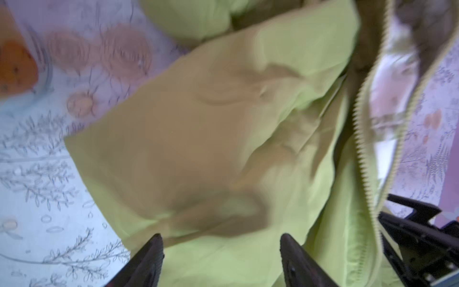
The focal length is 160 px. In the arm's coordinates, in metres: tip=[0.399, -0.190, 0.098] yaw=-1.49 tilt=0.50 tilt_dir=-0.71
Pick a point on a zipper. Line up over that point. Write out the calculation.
Zipper: pixel (359, 118)
Going straight down, the gripper lands at: (191, 189)
Offset right in the image ≈ 0.105 m
Offset up in the image ≈ 0.069 m
Image right, in the arm's axes = (cos(yaw), sin(yaw)) = (cos(-1.49), sin(-1.49)) = (0.081, -0.997)
Image up, in the arm's axes = (-sin(yaw), cos(yaw)) = (0.997, 0.081)
Move = offset right · image right + offset up · image up = 0.105 · (0.081, -0.997) + 0.069 · (0.997, 0.081) = (0.077, -0.099) m
New position = tip + move = (0.399, -0.190) + (0.077, -0.099) = (0.476, -0.289) m
Length of the move = √(0.077² + (-0.099)²) = 0.125 m
Lined up before moving (within 0.02 m)? 0.125 ≥ 0.02, so no
